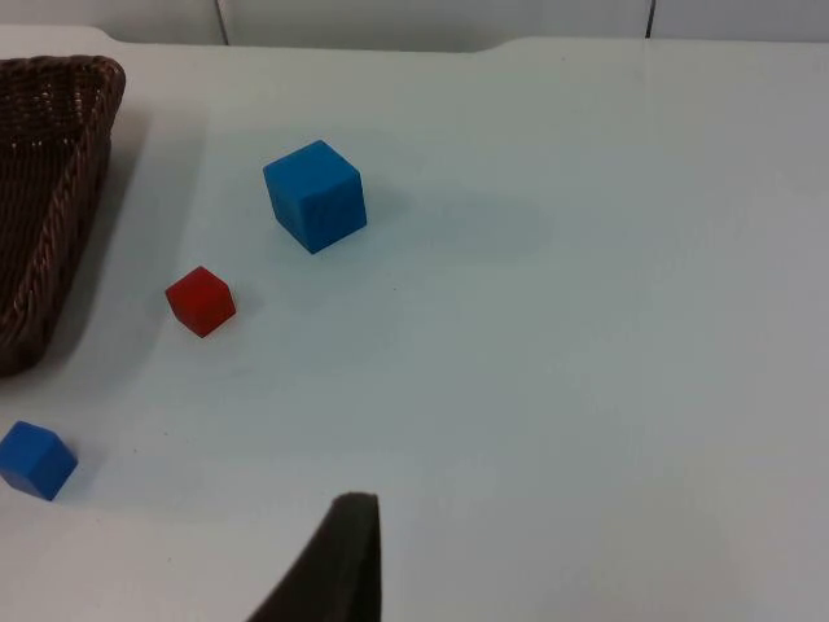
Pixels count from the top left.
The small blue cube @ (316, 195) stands 5 centimeters high.
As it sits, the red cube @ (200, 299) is 3 centimeters tall.
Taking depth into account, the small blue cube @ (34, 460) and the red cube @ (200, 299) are 13 centimeters apart.
